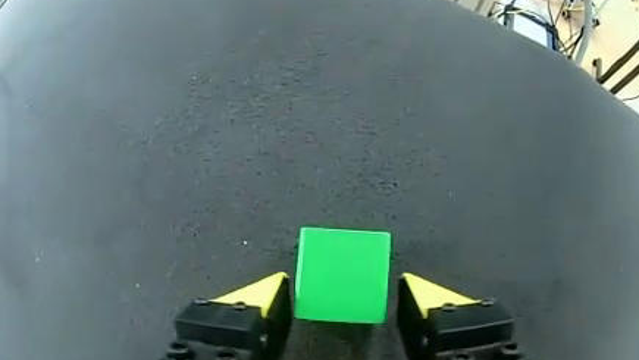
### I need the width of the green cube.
3.0 centimetres

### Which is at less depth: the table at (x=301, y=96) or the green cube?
The green cube

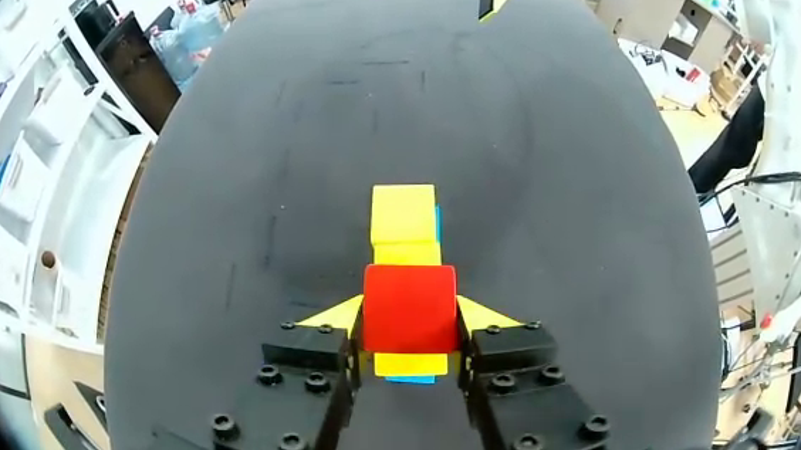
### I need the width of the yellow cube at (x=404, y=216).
3.1 centimetres

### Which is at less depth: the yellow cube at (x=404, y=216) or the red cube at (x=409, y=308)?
The red cube

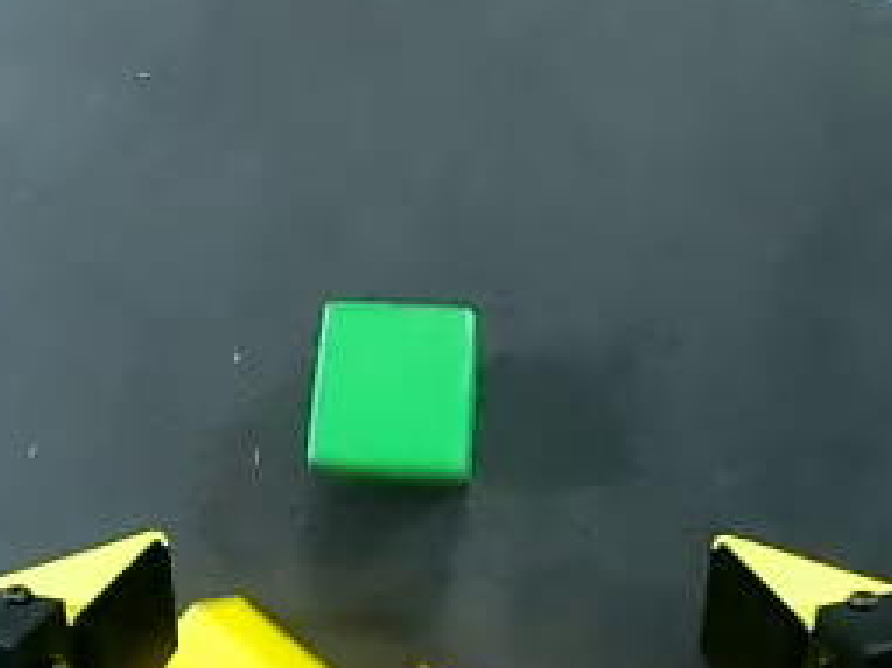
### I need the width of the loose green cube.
3.2 centimetres

